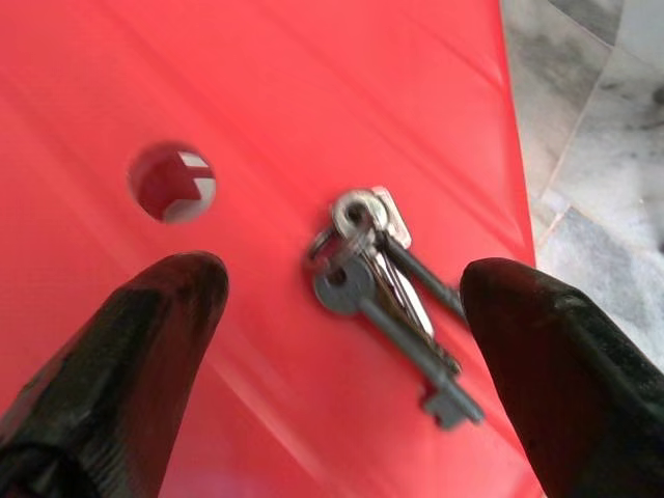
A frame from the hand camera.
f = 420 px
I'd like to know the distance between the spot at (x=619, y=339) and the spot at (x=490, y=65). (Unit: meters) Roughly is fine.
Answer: Around 0.15 metres, point to point.
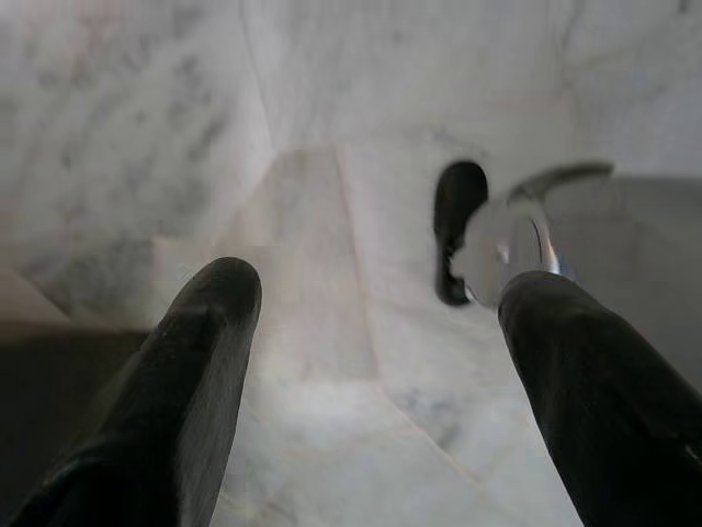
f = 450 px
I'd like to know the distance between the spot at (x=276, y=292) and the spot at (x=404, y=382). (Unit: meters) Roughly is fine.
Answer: Around 0.23 metres, point to point.
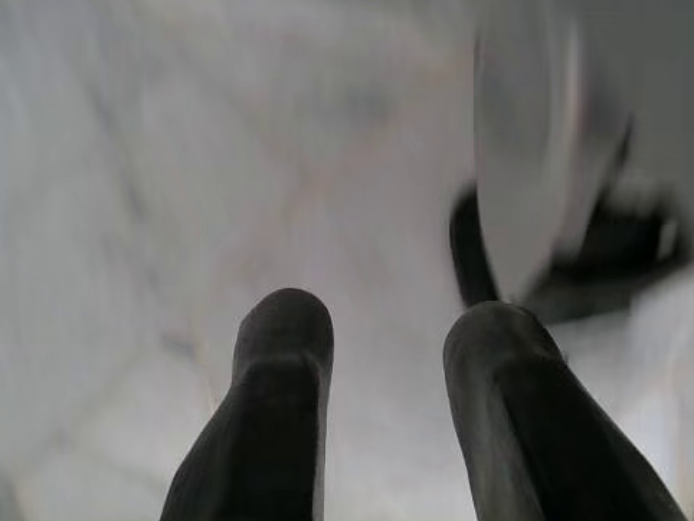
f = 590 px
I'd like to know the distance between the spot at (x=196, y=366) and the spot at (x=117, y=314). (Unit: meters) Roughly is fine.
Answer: Around 0.09 metres, point to point.
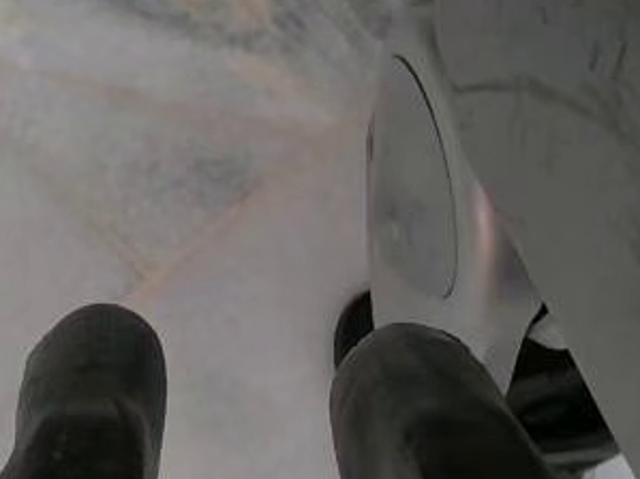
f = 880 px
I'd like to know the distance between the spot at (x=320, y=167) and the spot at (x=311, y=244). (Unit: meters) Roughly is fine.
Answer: Around 0.05 metres, point to point.
